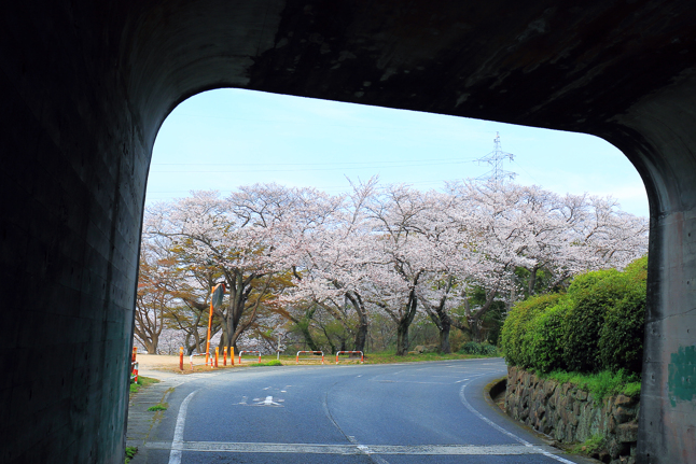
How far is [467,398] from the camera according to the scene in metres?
18.4

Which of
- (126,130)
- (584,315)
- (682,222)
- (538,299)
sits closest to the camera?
(126,130)

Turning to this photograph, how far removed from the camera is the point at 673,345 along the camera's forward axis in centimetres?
873

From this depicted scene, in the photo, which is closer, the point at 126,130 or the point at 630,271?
the point at 126,130

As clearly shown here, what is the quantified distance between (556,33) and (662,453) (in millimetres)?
5645

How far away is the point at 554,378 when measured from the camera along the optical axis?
13339 millimetres

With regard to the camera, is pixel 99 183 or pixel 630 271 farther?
pixel 630 271

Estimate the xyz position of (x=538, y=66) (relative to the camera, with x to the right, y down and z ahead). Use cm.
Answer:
(196, -170, 702)

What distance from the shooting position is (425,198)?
139ft

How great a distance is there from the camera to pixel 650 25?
6009mm

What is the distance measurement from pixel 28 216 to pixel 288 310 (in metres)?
40.0

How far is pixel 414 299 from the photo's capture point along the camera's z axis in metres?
38.0

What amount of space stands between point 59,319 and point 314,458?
6.77 metres

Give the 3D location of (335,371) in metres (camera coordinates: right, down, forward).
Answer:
(-0.44, 5.28, 26.14)

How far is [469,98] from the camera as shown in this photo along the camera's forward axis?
8057 mm

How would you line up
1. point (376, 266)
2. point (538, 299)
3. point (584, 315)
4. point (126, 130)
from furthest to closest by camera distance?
point (376, 266) > point (538, 299) > point (584, 315) > point (126, 130)

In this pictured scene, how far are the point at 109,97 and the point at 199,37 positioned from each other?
2.19 m

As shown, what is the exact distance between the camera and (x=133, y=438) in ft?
35.2

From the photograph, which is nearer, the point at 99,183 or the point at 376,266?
the point at 99,183

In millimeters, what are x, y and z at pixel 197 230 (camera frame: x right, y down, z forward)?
(-8088, -44, 38366)

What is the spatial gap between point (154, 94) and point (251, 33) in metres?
1.22

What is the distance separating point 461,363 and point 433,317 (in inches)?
301

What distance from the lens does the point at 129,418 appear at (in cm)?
1280
